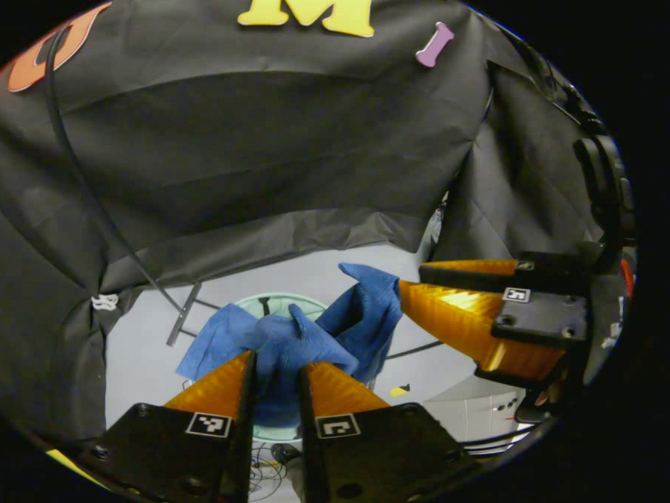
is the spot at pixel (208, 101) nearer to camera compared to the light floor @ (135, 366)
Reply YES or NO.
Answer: YES
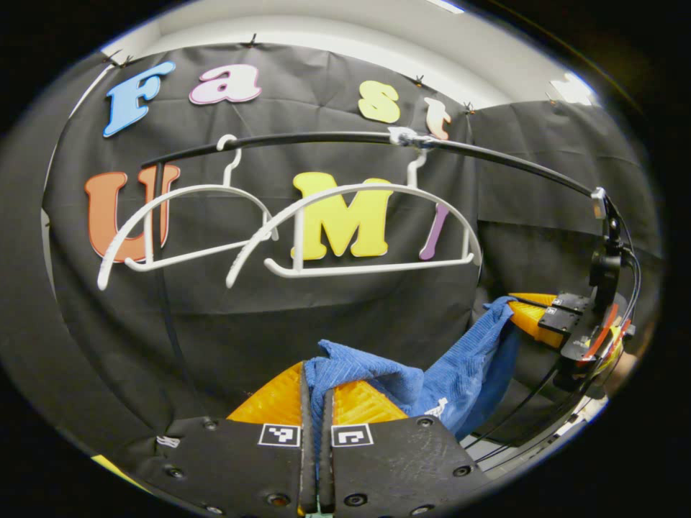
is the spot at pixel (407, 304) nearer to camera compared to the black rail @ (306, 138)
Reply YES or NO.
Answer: NO
